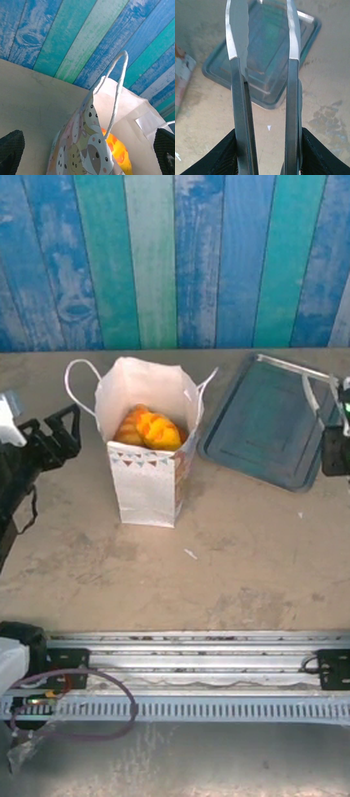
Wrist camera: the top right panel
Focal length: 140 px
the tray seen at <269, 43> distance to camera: 45 cm
